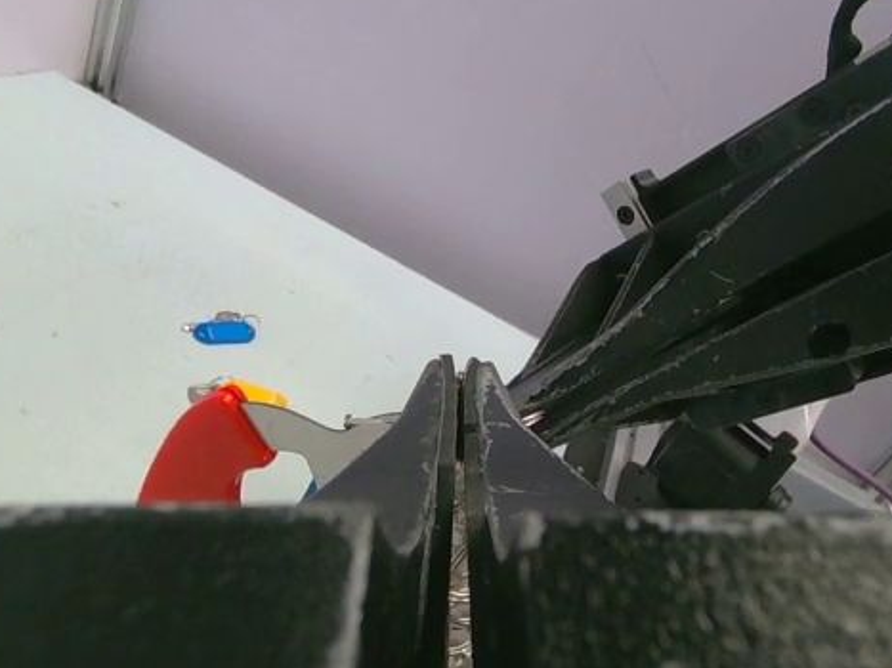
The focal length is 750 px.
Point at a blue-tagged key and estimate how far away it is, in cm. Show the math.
Pixel: (230, 327)
Edge pixels: (184, 328), (256, 328)
Size in pixels = 256 - 184 = 72 px
True size ≈ 5.6 cm
Distance from the camera = focal length * true size / size in pixels = 750 * 5.6 / 72 = 58.3 cm
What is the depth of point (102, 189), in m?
0.70
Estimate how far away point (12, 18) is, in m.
0.77
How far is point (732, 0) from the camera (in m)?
0.70
